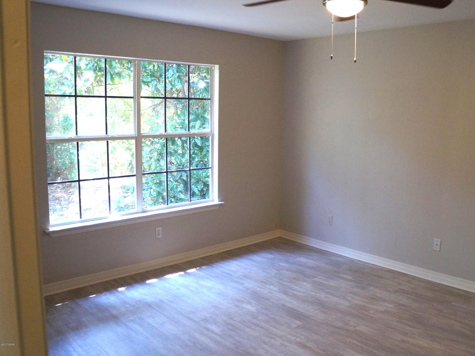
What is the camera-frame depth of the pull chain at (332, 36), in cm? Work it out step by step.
Edge pixels: (332, 14), (331, 59)
Real span across the line of sight: about 25.1 cm
Span in the image = sqrt((332 - 331)^2 + (59 - 14)^2) = 45 px
Focal length: about 420 px
Distance from the camera = focal length * real span / span in the image = 420 * 25.1 / 45 = 234.3 cm
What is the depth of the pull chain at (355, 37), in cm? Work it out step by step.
Edge pixels: (356, 13), (355, 62)
Real span across the line of sight: about 28.5 cm
Span in the image = sqrt((356 - 355)^2 + (62 - 13)^2) = 49 px
Distance from the camera = focal length * real span / span in the image = 420 * 28.5 / 49 = 244.3 cm
